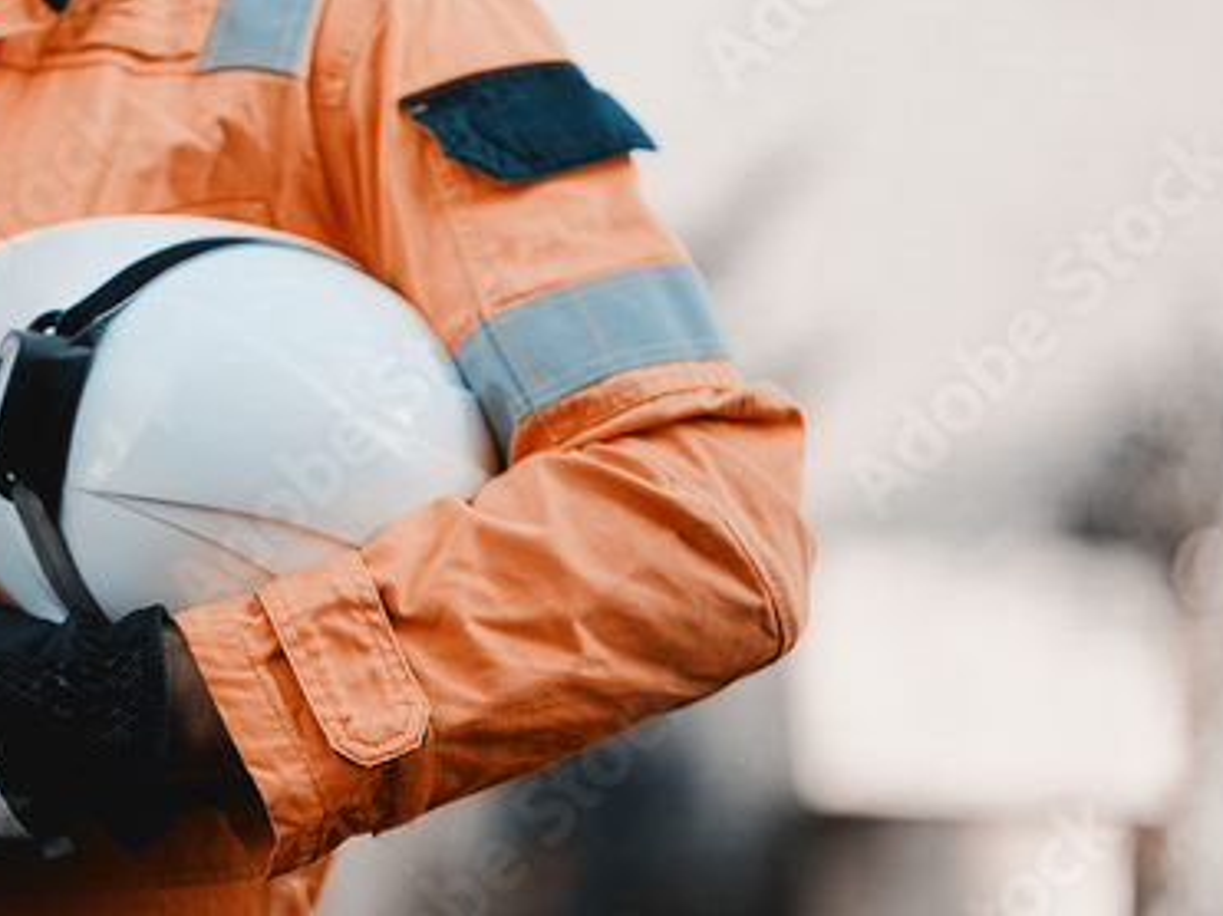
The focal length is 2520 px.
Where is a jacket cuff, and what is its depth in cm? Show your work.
Position in the image: (318, 710)
Endpoints: (281, 578), (351, 835)
Span in the image = √((351 − 281)² + (835 − 578)²) = 266 px
True span ≈ 11.2 cm
Distance = focal length × true span ÷ span in the image = 2520 × 11.2 ÷ 266 = 106.1 cm
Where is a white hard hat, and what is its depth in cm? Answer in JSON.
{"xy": [179, 416], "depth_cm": 111.5}
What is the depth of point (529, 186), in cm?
117.4
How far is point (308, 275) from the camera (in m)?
1.160
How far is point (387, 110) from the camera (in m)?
1.190
